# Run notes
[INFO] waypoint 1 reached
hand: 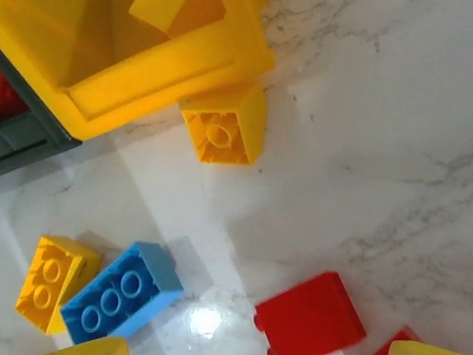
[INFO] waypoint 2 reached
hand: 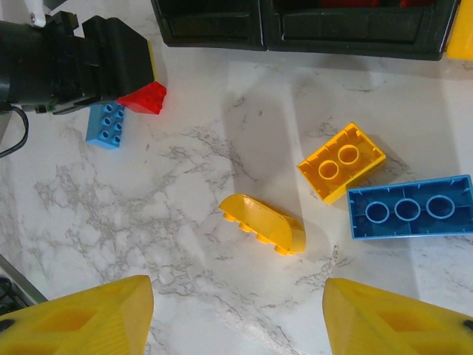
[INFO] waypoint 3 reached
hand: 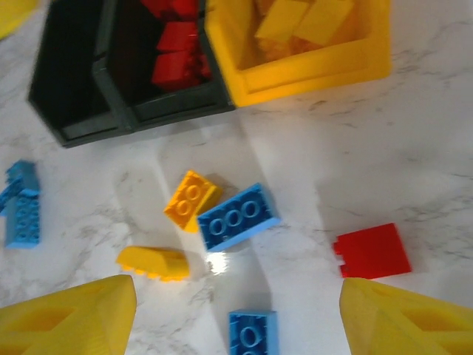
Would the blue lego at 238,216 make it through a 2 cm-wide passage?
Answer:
No
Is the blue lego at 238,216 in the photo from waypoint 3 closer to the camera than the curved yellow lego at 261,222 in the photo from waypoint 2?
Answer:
No
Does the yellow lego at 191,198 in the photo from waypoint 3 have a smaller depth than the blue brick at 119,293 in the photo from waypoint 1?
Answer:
No
